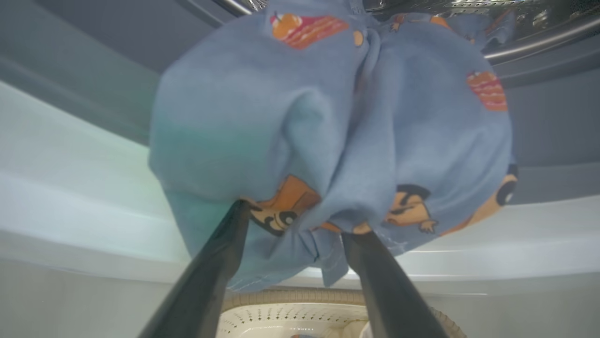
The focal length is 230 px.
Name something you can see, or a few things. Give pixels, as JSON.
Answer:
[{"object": "clothes", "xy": [329, 117]}]

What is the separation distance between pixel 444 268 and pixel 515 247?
0.040 metres

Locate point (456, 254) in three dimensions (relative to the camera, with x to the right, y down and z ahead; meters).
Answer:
(0.096, 0.056, 0.137)

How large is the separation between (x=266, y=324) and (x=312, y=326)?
6.0 cm

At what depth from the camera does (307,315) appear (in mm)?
273

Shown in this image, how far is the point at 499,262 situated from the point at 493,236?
0.018 meters

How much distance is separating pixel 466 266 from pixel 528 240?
1.41 inches

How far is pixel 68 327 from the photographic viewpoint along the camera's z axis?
280mm

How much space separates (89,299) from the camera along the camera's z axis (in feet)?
0.980

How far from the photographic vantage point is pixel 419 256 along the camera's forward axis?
14.1 cm

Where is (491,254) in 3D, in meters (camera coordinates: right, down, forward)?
(0.114, 0.054, 0.131)

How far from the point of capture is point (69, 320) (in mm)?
283

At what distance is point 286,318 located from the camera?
0.947 feet

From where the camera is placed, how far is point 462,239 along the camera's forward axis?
0.449 ft

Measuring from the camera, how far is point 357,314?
0.815 ft
